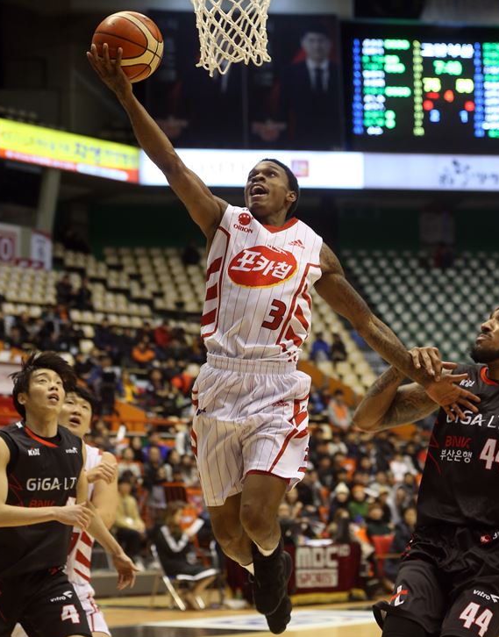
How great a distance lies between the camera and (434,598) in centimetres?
445

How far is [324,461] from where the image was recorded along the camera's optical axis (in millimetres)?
17267

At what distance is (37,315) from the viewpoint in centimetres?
1982

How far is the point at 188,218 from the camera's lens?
92.1 ft

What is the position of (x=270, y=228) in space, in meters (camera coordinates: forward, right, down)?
(5.37, 0.10, -0.44)

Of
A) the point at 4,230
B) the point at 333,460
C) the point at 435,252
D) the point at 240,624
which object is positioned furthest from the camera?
the point at 435,252

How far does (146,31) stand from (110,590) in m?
10.7

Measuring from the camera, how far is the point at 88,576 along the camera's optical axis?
5.90 metres

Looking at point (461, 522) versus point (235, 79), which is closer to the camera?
point (461, 522)

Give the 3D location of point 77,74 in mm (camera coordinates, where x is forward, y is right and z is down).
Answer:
(26260, -4060, -5769)

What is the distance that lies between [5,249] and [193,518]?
9.99 meters

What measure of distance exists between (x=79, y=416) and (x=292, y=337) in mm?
1600

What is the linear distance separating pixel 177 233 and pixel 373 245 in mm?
5012

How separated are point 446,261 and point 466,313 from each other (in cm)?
165

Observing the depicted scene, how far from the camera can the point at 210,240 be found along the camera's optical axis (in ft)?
17.6

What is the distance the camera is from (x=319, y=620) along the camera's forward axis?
12109 mm

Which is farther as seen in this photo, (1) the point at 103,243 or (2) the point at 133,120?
(1) the point at 103,243

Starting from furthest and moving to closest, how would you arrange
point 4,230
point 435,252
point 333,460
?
point 435,252
point 4,230
point 333,460

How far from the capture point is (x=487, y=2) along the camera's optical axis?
25860 millimetres

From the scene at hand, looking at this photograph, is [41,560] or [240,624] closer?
[41,560]

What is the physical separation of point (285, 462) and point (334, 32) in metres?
19.6

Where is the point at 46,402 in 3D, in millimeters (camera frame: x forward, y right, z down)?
(5330, -974, 403)

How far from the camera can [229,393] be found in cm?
518
